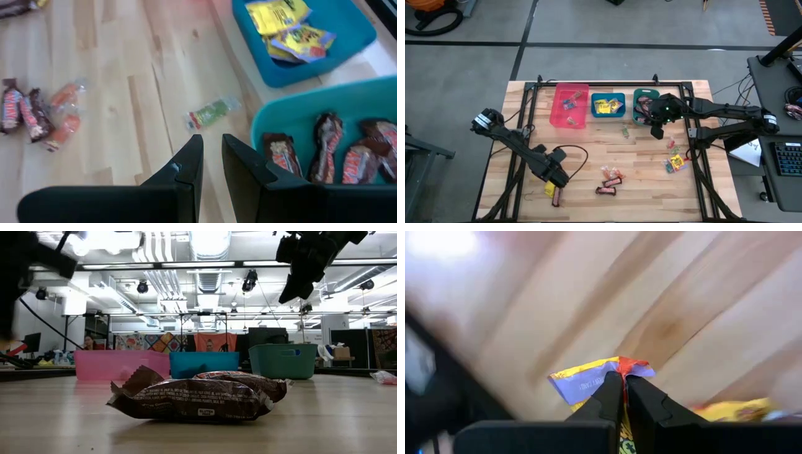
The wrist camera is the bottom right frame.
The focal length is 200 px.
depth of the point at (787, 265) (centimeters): 13.2
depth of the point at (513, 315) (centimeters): 19.6
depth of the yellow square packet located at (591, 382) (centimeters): 11.0
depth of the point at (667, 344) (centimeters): 16.4
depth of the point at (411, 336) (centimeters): 21.6
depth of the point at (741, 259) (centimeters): 13.8
